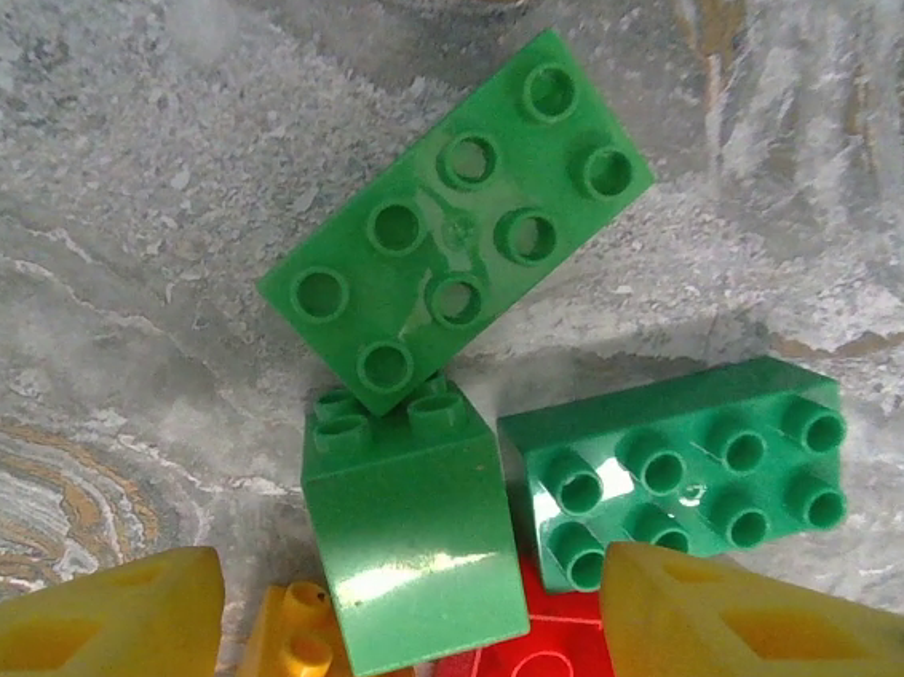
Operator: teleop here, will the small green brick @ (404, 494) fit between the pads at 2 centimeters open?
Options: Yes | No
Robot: No
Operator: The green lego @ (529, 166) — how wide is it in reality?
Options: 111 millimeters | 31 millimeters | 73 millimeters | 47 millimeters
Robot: 31 millimeters
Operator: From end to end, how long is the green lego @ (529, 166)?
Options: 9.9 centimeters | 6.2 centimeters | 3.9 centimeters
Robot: 6.2 centimeters
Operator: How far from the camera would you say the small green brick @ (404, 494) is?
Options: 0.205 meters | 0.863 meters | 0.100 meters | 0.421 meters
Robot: 0.100 meters
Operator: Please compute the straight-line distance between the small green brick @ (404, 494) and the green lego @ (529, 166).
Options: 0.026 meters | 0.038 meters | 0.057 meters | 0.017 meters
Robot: 0.057 meters
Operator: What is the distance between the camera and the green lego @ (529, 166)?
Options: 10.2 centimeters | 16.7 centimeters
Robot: 10.2 centimeters
